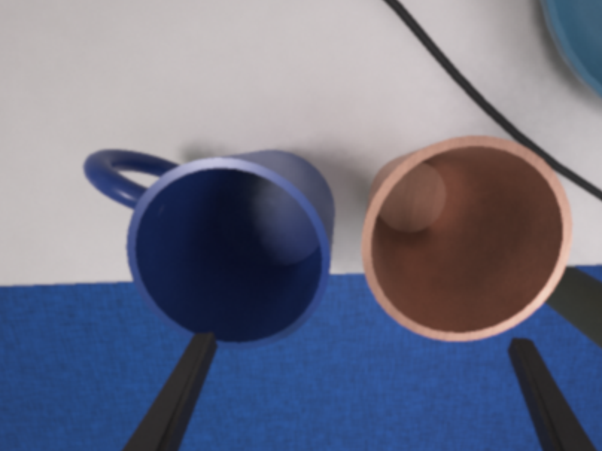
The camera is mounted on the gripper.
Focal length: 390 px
| the mug at (224, 240) left-right relation to gripper | Left. |
| required lateral move for the cup at (465, 237) | Right. |
| the spot at pixel (172, 182) side relative to gripper (left/right) | Left. |
| axial distance tip to the mug at (224, 240) | 4 inches. |
| forward distance from the fingertips along the approach axis to the cup at (465, 237) | 3 inches. |
